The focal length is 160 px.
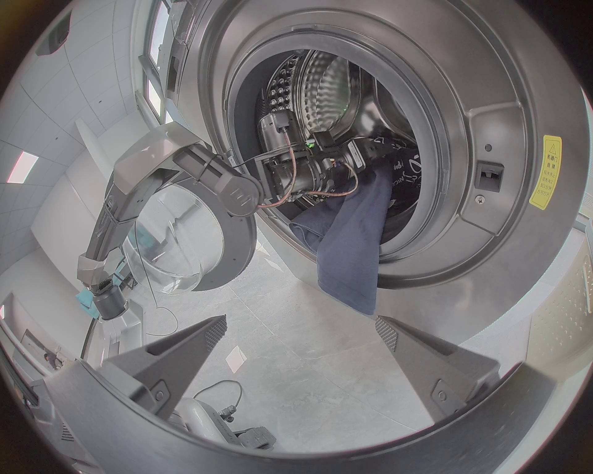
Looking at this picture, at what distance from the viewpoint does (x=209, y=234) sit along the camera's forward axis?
358 millimetres

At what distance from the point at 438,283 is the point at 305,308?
47.9cm

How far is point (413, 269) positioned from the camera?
187mm

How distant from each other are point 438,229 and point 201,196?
0.402 meters

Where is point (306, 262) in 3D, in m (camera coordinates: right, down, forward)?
(0.026, 0.072, 0.436)

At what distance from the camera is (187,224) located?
1.072 ft

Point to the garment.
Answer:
[352,247]

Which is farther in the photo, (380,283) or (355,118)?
(355,118)

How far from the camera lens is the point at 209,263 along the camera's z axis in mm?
396

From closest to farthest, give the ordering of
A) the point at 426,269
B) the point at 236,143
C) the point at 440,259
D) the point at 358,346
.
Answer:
the point at 440,259 < the point at 426,269 < the point at 236,143 < the point at 358,346

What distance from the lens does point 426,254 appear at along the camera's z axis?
0.510 feet

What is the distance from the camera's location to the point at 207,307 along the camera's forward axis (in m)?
0.788

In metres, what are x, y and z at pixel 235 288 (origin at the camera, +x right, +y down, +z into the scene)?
(-0.333, 0.282, 0.809)

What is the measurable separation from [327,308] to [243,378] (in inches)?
15.75

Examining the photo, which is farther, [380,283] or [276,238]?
[276,238]

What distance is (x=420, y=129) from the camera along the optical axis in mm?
82

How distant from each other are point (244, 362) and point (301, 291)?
0.359 m

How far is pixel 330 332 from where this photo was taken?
1.513 ft
